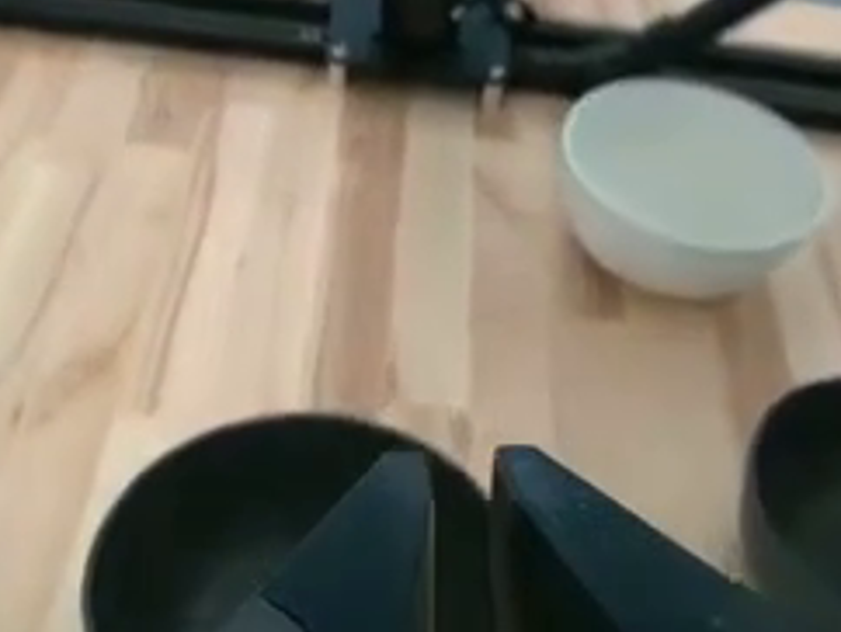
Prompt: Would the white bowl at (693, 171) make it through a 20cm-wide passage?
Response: Yes.

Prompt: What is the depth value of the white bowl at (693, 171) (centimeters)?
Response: 67.8cm.

